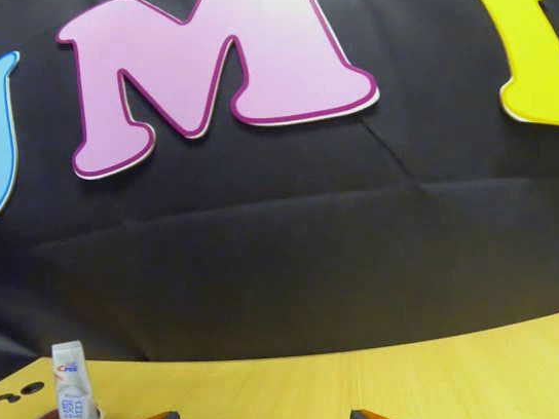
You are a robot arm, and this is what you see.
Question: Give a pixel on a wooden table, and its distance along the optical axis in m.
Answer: (x=473, y=409), 0.230 m

